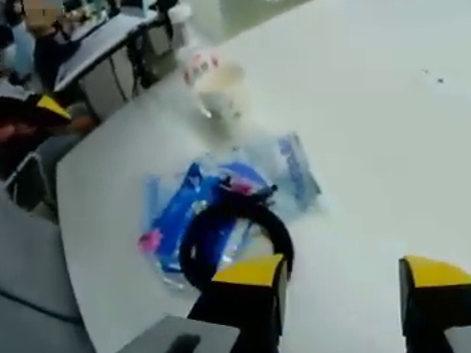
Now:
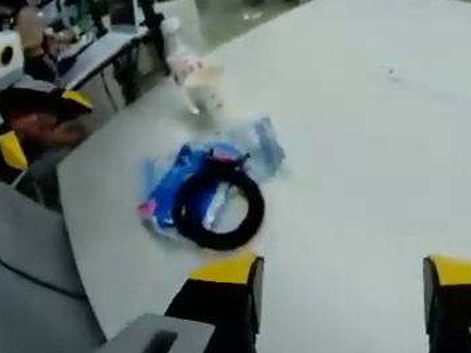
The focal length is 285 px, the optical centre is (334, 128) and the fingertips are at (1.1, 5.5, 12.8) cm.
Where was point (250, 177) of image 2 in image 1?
[274, 214]
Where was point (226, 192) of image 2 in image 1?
[245, 231]
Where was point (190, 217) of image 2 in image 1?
[201, 261]
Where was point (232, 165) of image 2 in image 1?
[254, 200]
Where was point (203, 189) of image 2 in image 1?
[218, 227]
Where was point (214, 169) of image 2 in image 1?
[231, 203]
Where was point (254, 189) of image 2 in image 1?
[280, 229]
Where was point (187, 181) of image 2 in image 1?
[198, 215]
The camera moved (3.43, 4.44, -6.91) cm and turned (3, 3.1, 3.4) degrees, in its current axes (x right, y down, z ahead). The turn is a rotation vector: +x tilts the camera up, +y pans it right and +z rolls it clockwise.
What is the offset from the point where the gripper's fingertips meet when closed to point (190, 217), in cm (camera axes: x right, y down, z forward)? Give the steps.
Same point in image 1: (201, 261)
Lens distortion: too large to triangulate
Estimated depth ≈ 27.6 cm
Right of the camera ≈ -16.1 cm
Down from the camera ≈ 10.0 cm
Offset = (right, down, depth) − fingertips = (-16.1, 10.0, 27.6) − (1.1, 5.5, 12.8) = (-17.2, 4.5, 14.8) cm
Would closing now pinch that exact spot? no
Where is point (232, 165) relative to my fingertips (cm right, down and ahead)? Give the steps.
Same point in image 1: (254, 200)
Lens distortion: small
With the camera's turn undone = (254, 200) rotated by (-3, -3.1, -3.4) degrees = (241, 223)
Disparity in y = 223 − 165 = 58 px
Pixels from centre = 223 − 128 = 95 px
Depth = (focal length × move down − pixels from centre × move ahead) / disparity = (285 × 4.44 − 95 × (-6.91)) / 58 = (1265.4 − (-656.45)) / 58 = 1921.85 / 58 = 33.1 cm
Right of the camera ≈ -12.5 cm
Down from the camera ≈ 4.6 cm
Offset = (right, down, depth) − fingertips = (-12.5, 4.6, 33.1) − (1.1, 5.5, 12.8) = (-13.6, -0.9, 20.3) cm
Would closing now pinch that exact spot? no
